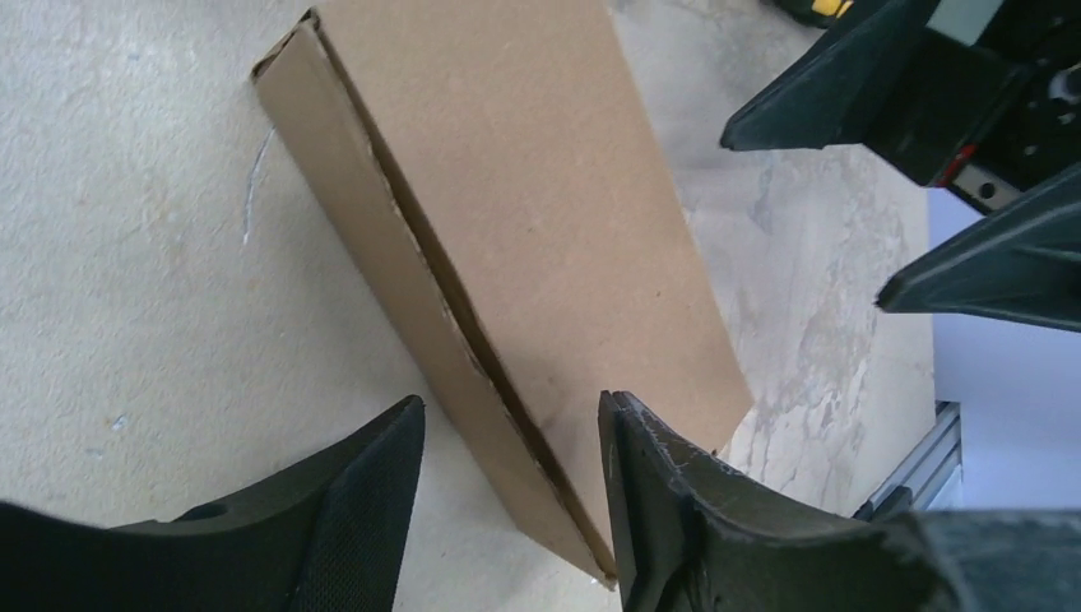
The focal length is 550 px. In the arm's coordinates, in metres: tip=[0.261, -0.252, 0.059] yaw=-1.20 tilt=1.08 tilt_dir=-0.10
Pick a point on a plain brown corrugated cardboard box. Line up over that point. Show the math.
Plain brown corrugated cardboard box: pixel (455, 111)
Spot straight below the gripper: (519, 400)
Offset right in the picture ≈ -0.025 m
Offset up in the picture ≈ 0.071 m
Picture right, in the arm's axes = (cos(yaw), sin(yaw)) = (cos(-1.20), sin(-1.20)) = (0.362, -0.932)
Picture up, in the arm's axes = (-sin(yaw), cos(yaw)) = (0.932, 0.362)
Move = offset right · picture right + offset up · picture up = -0.025 · (0.362, -0.932) + 0.071 · (0.932, 0.362) = (0.057, 0.049) m
Goal = tip + move = (0.261, -0.252) + (0.057, 0.049) = (0.318, -0.203) m
Length of the move = √(0.057² + 0.049²) = 0.075 m
Lined up to begin with (within 0.02 m)? 0.075 ≥ 0.02, so no
